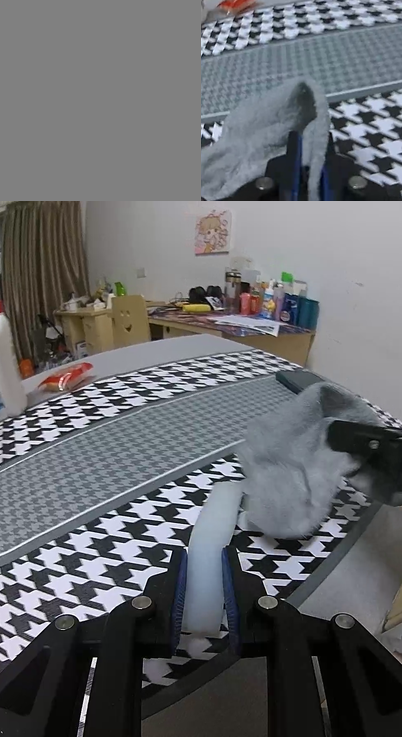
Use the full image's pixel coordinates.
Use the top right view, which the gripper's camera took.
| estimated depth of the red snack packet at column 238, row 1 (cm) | 37 |
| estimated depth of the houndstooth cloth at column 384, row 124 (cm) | 18 |
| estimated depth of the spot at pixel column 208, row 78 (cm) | 26 |
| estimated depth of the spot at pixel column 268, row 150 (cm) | 13 |
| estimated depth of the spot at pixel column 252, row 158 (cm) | 13 |
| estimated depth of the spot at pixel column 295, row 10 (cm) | 35 |
